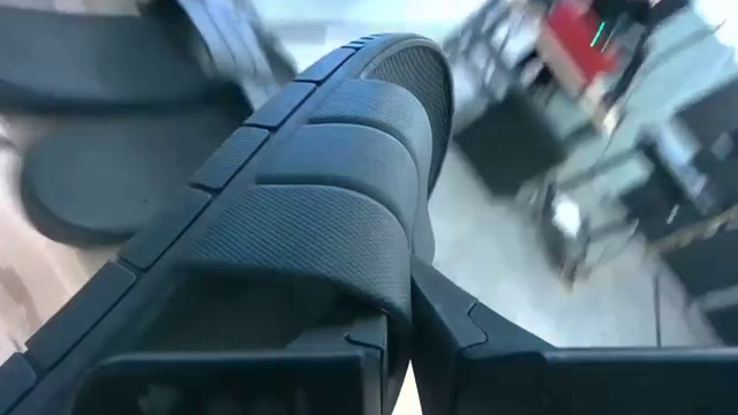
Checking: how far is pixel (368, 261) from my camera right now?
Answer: Close to 0.076 m.
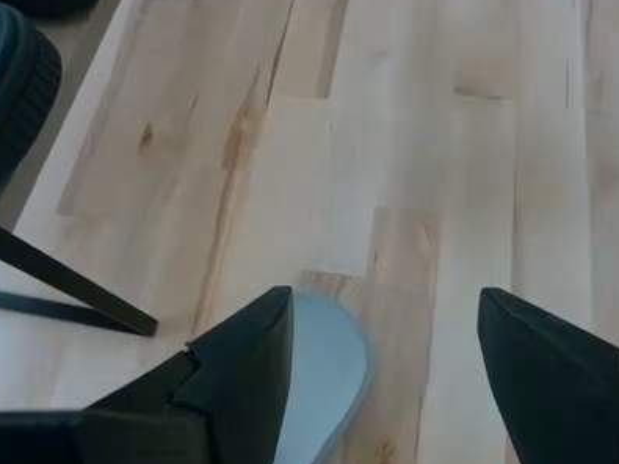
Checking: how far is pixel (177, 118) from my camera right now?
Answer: Close to 0.374 m.
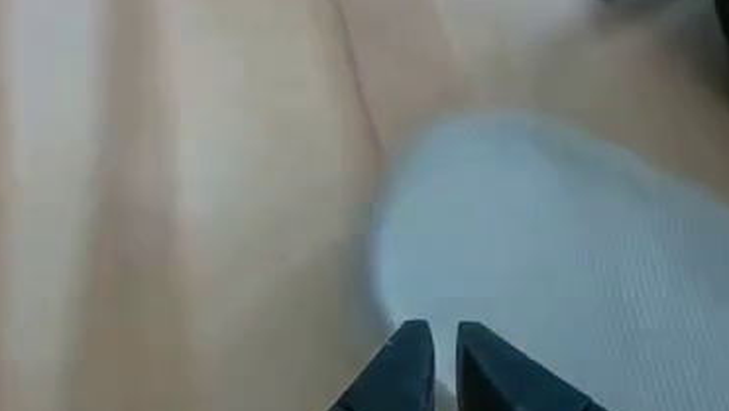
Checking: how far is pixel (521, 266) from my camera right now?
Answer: Close to 0.159 m.
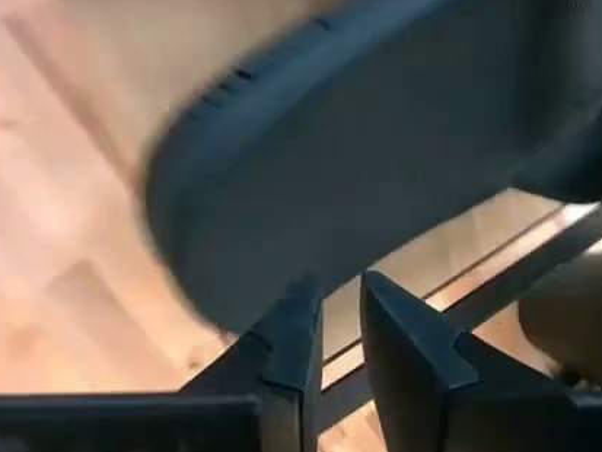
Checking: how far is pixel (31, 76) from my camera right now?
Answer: Close to 0.271 m.
